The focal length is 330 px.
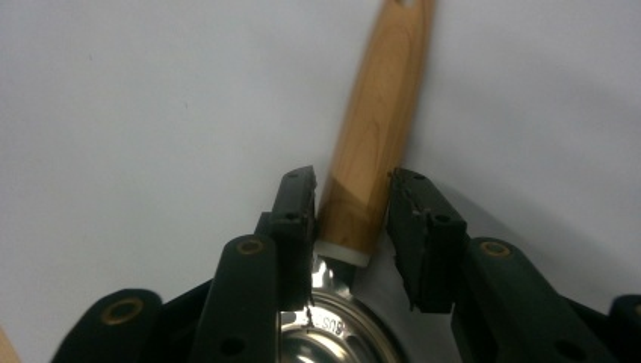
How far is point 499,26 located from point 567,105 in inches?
1.53

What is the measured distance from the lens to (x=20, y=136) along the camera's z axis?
0.17 meters

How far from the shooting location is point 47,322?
14.1 centimetres

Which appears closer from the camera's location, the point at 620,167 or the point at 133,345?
the point at 133,345

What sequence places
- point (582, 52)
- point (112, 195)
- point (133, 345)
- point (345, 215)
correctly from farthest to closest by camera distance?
point (112, 195)
point (582, 52)
point (345, 215)
point (133, 345)

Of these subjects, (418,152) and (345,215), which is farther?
(418,152)

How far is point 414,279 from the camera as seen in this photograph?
0.08m

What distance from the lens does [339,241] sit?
96mm

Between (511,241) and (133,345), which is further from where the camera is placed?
(511,241)

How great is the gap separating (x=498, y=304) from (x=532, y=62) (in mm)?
103

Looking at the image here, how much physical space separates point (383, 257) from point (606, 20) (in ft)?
0.39

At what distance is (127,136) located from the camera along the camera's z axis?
6.02 inches

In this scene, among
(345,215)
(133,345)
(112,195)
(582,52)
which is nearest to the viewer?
(133,345)

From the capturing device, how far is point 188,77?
15.2cm

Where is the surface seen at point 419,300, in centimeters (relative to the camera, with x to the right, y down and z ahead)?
(2.4, 2.9, 7.8)

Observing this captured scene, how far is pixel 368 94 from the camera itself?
4.82 inches

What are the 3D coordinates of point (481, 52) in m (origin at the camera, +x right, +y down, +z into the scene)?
(0.062, -0.049, 0.125)

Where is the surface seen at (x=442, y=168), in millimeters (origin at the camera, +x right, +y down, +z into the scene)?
(44, -4, 119)

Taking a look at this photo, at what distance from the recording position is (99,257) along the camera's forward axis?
143mm

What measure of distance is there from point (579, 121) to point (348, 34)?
0.09m

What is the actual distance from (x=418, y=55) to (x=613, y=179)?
0.08 metres

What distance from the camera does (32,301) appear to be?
145 mm

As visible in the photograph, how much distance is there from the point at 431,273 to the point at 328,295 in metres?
0.03
